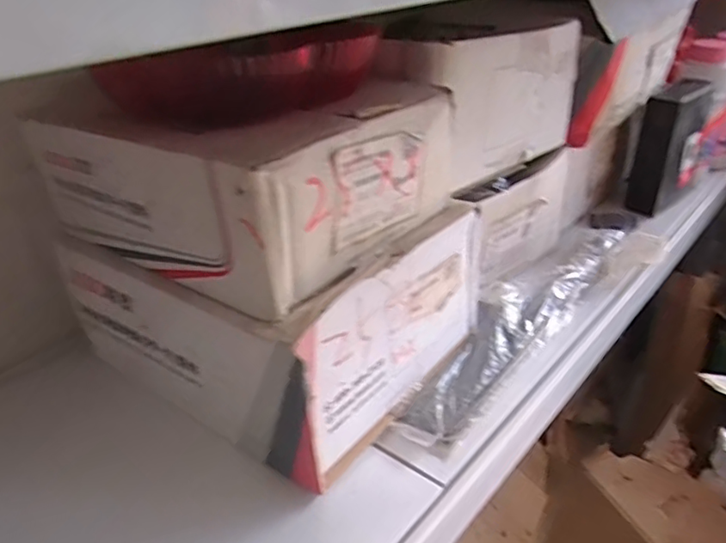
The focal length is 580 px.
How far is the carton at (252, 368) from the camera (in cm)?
48.2
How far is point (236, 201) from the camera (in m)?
0.39
